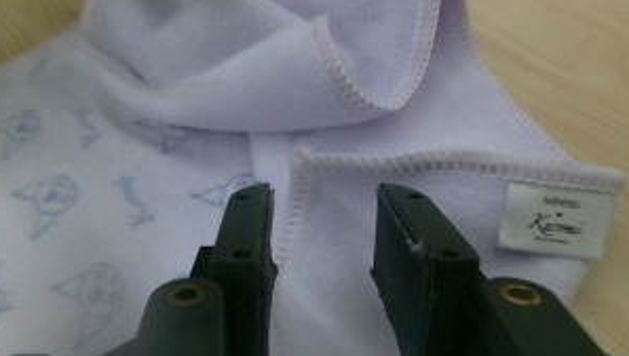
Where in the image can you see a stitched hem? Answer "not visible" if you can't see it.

column 302, row 167

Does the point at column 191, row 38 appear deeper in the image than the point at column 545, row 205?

Yes.

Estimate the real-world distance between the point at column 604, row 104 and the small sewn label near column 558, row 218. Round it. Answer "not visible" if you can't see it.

3 inches.

